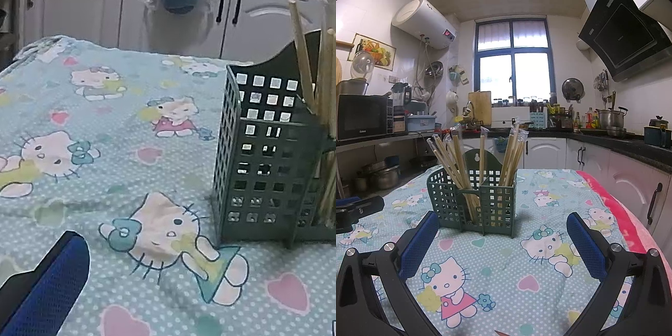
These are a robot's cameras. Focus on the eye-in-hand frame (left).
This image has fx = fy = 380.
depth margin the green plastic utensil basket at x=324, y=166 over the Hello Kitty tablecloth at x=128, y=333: 0.043 metres
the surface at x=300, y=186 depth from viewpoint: 0.267 metres
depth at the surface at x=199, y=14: 1.367 metres
